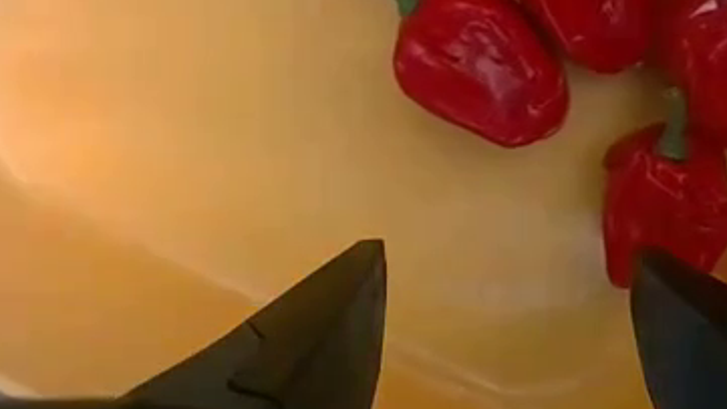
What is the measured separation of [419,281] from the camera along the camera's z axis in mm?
160

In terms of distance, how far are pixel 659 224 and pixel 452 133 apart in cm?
4.9

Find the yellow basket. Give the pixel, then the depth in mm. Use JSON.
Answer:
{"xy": [109, 93], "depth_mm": 172}

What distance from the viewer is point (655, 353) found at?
92 mm

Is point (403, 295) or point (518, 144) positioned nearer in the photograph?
point (518, 144)

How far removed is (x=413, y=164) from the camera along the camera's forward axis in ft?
0.495

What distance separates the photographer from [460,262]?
6.12 inches

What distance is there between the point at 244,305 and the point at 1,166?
7.6 cm

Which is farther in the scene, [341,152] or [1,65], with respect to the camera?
[1,65]

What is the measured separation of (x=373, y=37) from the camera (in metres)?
0.145

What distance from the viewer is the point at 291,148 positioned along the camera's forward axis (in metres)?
0.159

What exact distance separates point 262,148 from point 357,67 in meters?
0.031

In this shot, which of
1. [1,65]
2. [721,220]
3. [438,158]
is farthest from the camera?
[1,65]

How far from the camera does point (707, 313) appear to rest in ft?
0.252

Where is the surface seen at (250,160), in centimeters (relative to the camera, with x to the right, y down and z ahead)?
(-2.7, -1.1, 16.3)

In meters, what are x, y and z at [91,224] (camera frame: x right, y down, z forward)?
(-0.071, 0.005, 0.184)

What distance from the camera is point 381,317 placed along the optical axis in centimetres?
10.0

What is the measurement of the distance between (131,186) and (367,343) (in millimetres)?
108
